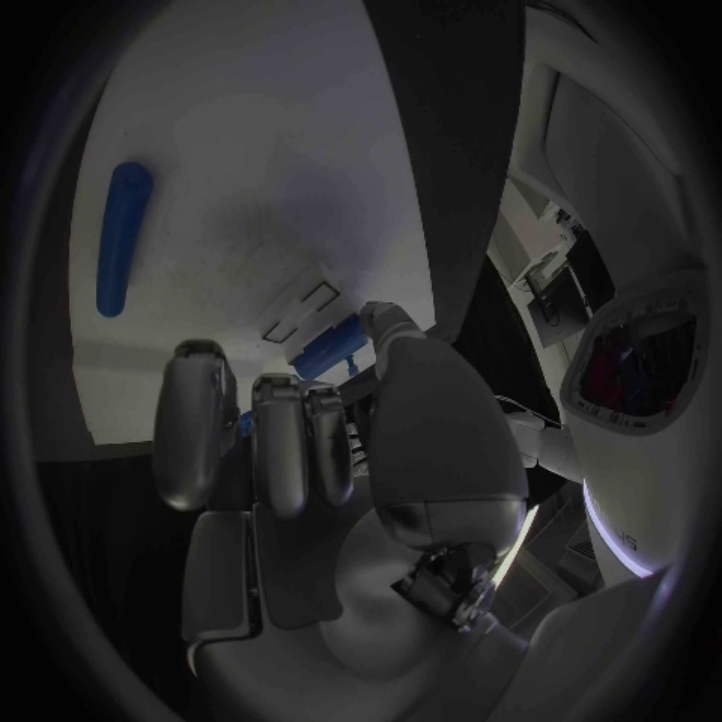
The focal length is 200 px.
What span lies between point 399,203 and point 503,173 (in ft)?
0.304

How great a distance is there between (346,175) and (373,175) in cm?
1.4

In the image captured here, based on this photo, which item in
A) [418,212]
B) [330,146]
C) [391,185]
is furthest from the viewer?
[418,212]

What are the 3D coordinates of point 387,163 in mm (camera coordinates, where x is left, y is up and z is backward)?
(-15, 74, -78)

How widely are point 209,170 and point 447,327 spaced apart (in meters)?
0.450

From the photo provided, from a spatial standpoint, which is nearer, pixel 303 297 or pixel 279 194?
pixel 279 194

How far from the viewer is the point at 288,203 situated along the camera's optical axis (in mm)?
76

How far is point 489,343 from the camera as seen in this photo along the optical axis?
3.834ft

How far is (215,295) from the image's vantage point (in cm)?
9.4

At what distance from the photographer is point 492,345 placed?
1.160 meters

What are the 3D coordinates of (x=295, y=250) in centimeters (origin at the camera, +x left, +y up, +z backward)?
(3.2, 4.6, -9.9)

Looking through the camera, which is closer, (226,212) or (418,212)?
(226,212)

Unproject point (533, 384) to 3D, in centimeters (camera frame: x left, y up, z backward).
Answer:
(-114.6, -12.7, -101.1)

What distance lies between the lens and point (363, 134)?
0.063 metres

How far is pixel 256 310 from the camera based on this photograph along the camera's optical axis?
12.1 cm

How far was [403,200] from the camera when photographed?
0.330ft

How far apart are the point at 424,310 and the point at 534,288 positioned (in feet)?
4.608

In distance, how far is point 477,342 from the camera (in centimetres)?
120.0

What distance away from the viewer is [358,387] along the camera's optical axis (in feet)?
1.727

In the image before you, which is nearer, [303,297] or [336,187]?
[336,187]

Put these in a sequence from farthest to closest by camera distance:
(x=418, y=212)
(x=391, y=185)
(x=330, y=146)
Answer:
(x=418, y=212) > (x=391, y=185) > (x=330, y=146)

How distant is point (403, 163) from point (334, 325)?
0.097m

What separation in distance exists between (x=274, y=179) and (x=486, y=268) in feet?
4.936
